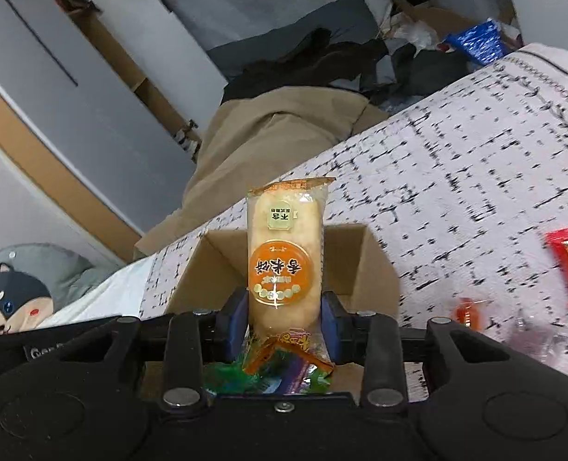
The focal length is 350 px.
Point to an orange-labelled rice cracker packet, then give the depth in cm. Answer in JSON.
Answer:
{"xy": [281, 265], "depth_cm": 14.0}

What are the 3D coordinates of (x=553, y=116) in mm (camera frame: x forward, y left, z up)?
(267, -285, 116)

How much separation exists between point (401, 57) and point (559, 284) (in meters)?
1.27

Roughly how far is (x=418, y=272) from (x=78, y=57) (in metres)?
1.41

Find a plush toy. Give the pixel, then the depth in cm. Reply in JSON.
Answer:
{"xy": [10, 298], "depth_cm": 62.3}

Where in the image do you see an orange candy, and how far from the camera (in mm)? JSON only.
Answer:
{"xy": [467, 312], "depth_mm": 214}

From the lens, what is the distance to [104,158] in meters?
1.01

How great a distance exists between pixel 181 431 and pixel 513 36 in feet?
3.89

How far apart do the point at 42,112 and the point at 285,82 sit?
959mm

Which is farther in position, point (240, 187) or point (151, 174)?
point (151, 174)

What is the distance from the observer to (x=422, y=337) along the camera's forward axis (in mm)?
88

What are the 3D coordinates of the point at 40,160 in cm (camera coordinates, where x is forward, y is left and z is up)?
(81.1, 71.1, 19.5)

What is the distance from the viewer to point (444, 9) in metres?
1.16

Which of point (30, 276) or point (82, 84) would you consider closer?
point (30, 276)

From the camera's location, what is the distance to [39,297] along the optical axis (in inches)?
26.13

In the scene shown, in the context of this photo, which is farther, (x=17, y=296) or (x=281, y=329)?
(x=17, y=296)

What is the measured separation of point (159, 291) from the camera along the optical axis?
0.47 meters

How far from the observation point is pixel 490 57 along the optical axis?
0.81m

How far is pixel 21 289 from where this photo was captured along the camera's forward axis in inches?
25.15

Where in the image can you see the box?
(349, 265)

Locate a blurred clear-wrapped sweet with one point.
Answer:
(530, 335)

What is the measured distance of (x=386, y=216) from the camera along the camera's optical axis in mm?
339
